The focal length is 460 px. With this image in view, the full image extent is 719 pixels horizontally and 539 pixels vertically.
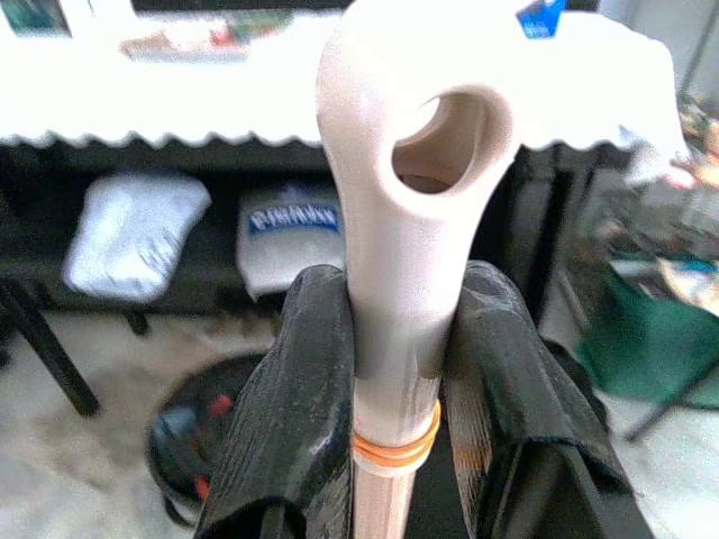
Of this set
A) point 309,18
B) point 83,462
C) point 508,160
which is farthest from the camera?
point 83,462

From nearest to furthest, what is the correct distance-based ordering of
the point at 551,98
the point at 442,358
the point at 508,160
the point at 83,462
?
the point at 508,160, the point at 442,358, the point at 551,98, the point at 83,462

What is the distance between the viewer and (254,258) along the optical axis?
0.686m

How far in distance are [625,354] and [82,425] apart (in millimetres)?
1151

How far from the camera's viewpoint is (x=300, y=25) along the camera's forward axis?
69.7cm

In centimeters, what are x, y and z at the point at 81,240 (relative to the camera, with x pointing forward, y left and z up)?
(69.1, 42.2, 4.2)

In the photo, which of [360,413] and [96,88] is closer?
[360,413]

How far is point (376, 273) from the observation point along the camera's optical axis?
0.245 ft

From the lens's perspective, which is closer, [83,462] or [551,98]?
[551,98]

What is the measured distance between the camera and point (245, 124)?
60.7 centimetres

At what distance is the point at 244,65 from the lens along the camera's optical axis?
57.7 centimetres

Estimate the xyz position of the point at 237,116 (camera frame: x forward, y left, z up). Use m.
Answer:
(0.603, 0.163, 0.201)

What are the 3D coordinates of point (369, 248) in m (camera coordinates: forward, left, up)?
(0.073, -0.001, 0.003)

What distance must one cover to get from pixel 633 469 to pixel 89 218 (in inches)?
41.57

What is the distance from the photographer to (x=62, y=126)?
62.8 cm

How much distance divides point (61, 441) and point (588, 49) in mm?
1169

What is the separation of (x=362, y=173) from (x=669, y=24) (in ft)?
3.637

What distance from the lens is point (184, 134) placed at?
620 mm

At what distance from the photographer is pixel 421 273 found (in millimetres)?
72

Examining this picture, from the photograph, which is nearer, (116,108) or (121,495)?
(116,108)

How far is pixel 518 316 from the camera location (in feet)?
0.254

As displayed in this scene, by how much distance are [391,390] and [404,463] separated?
0.099 ft
